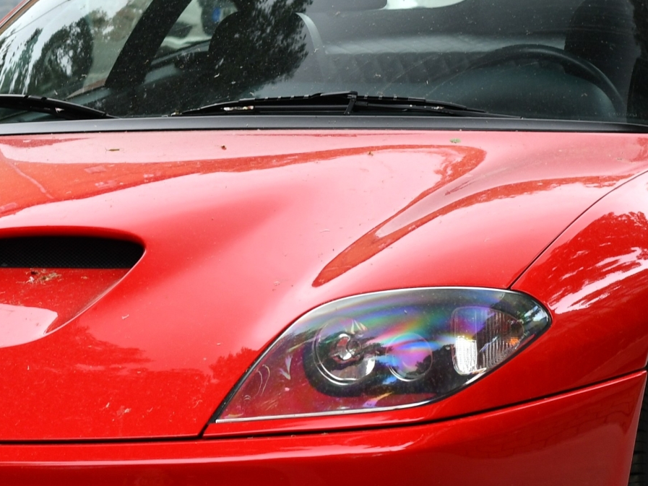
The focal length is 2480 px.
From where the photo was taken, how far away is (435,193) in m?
4.23

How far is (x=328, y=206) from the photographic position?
4.17m

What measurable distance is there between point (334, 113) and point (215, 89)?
0.28 meters

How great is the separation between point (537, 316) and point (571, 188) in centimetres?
48

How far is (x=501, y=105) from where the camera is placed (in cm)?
487

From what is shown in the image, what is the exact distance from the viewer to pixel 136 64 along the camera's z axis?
16.9 ft

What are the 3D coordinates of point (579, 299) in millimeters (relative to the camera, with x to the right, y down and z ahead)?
(406, 89, 4008)

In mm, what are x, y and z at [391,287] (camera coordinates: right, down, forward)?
(105, 69, 3869)

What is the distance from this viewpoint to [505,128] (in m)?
4.74

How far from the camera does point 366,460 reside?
3.66 meters

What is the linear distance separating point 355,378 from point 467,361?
182 millimetres

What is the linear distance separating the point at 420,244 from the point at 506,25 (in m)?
1.20

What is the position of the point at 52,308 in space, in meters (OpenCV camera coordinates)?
(-0.43, 0.10, 3.93)

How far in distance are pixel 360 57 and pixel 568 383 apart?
1268 millimetres

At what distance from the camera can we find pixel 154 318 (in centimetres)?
386

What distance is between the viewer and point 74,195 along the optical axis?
425 centimetres

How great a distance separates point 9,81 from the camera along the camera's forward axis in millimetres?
5194

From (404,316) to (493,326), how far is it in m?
0.14
